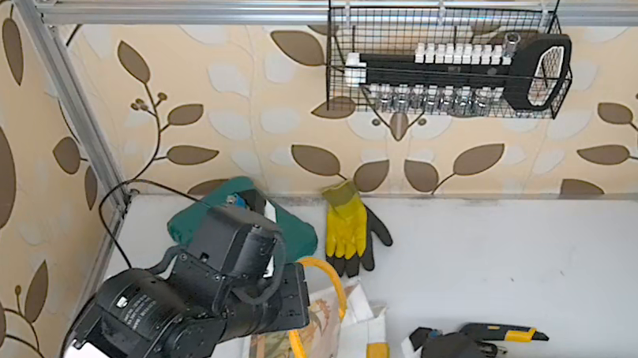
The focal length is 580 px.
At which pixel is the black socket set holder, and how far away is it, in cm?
(531, 70), 84.8 cm
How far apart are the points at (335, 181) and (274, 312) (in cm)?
69.9
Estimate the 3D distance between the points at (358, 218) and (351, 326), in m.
0.313
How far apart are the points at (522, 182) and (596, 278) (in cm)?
26.4
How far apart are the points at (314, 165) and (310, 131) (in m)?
0.093
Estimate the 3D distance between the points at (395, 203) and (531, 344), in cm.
41.5
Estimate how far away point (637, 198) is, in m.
1.235
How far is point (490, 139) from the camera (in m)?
1.147
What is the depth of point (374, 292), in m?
1.090
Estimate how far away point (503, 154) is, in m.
1.186
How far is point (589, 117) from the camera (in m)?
1.111
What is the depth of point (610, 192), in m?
1.249
